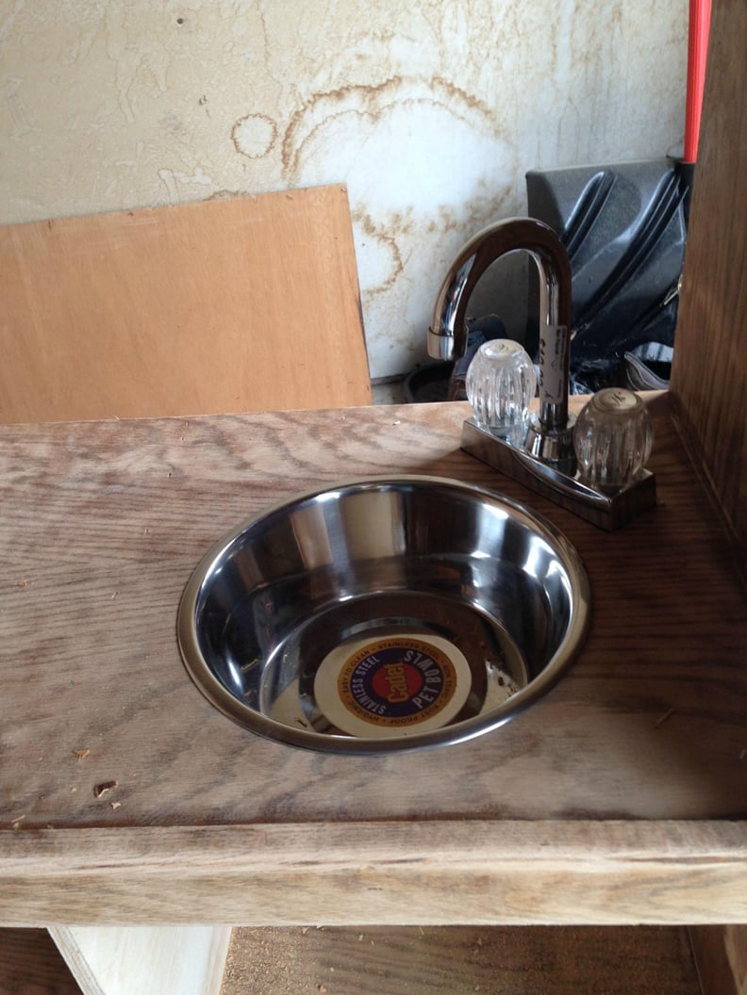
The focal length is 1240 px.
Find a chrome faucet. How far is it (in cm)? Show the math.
Pixel: (551, 418)
Opposite edges: (479, 233), (599, 526)
Apparent span = sqrt((599 - 479)**2 + (526 - 233)**2) = 317 px
Physical span ~ 20.0 cm
Depth = focal length * physical span / apparent span = 1240 * 20.0 / 317 = 78.2 cm
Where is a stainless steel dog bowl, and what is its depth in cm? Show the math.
Pixel: (385, 616)
Opposite edges: (178, 637), (588, 592)
Apparent span = sqrt((588 - 178)**2 + (637 - 592)**2) = 412 px
Physical span ~ 28.0 cm
Depth = focal length * physical span / apparent span = 1240 * 28.0 / 412 = 84.3 cm
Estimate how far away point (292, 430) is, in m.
0.924
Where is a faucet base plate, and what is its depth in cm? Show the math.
Pixel: (561, 481)
Opposite edges: (461, 440), (642, 512)
Apparent span = sqrt((642 - 461)**2 + (512 - 440)**2) = 195 px
Physical span ~ 12.6 cm
Depth = focal length * physical span / apparent span = 1240 * 12.6 / 195 = 80.1 cm
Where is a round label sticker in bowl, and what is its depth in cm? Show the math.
Pixel: (391, 685)
Opposite edges: (314, 693), (469, 676)
Apparent span = sqrt((469 - 314)**2 + (693 - 676)**2) = 156 px
Physical span ~ 10.4 cm
Depth = focal length * physical span / apparent span = 1240 * 10.4 / 156 = 82.7 cm
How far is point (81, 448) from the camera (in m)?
0.924
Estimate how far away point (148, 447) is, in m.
0.919
